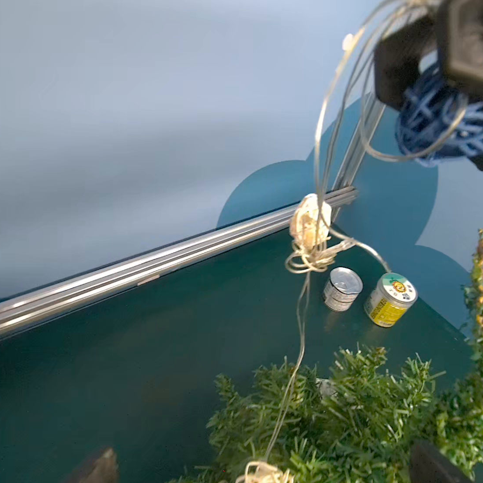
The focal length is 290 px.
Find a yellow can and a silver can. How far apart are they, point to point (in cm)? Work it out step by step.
Yellow can: pixel (394, 296), depth ≈ 61.5 cm
Silver can: pixel (344, 285), depth ≈ 64.0 cm
Difference across the image ≈ 10.0 cm
Depth difference = 64.0 - 61.5 = 2.5 cm
Total distance = √(difference across the image² + depth difference²) = √(10.0² + 2.5²) = 10.3 cm
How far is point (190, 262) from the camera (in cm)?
62.3
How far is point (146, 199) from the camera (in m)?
0.500
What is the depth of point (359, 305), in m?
0.682
